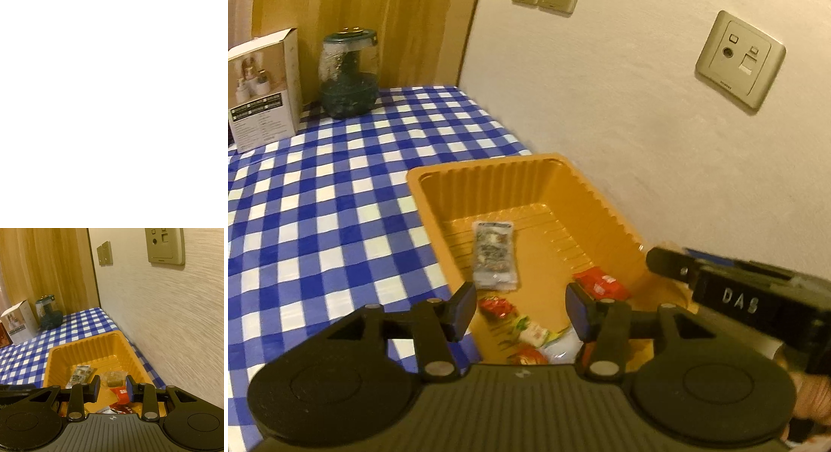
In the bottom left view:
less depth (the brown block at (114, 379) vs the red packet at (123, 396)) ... the brown block
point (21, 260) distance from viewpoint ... 46.2 centimetres
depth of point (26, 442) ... 3.0 centimetres
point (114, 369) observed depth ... 34.0 centimetres
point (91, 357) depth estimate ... 37.7 centimetres
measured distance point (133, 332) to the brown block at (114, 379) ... 27.4 centimetres
